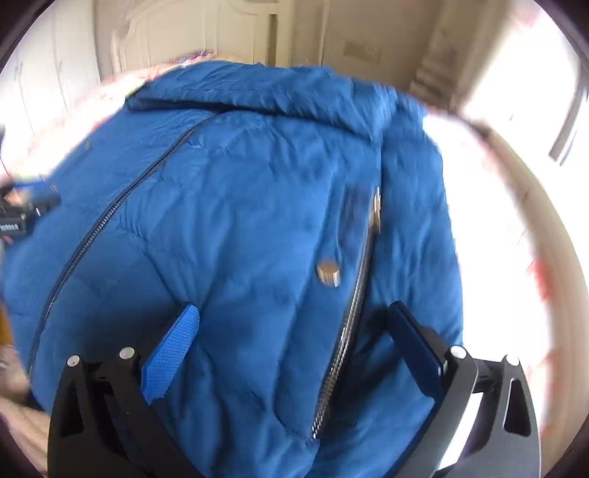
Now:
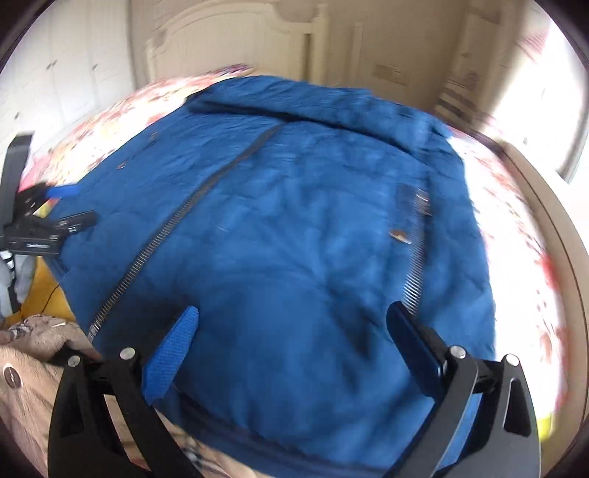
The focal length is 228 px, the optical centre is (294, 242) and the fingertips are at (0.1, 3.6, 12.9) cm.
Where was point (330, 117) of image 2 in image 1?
[267, 103]
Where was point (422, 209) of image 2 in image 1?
[370, 217]
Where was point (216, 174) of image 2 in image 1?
[119, 198]
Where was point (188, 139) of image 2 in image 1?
[112, 149]
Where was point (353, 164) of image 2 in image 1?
[286, 162]
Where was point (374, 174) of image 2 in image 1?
[310, 174]
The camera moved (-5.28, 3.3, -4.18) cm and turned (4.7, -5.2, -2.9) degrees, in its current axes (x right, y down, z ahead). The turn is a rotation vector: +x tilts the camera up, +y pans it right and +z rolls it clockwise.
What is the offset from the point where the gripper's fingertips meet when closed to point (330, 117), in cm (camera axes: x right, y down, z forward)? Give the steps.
Same point in image 1: (267, 103)
Lens distortion: too large to triangulate
Depth by eye ≈ 28.6 cm
Right of the camera ≈ 5.1 cm
Down from the camera ≈ -17.7 cm
Offset = (right, down, depth) - fingertips = (5.1, -17.7, 28.6) - (0.1, 3.6, 12.9) = (5.0, -21.3, 15.7) cm
Would the fingertips close on that exact spot? no
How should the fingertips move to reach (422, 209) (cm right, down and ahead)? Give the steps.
Same point in image 1: (370, 217)
Lens distortion: too large to triangulate
Depth by eye ≈ 18.5 cm
Right of the camera ≈ 11.9 cm
Down from the camera ≈ -3.1 cm
Offset = (right, down, depth) - fingertips = (11.9, -3.1, 18.5) - (0.1, 3.6, 12.9) = (11.8, -6.7, 5.6) cm
Would the fingertips close on that exact spot? no
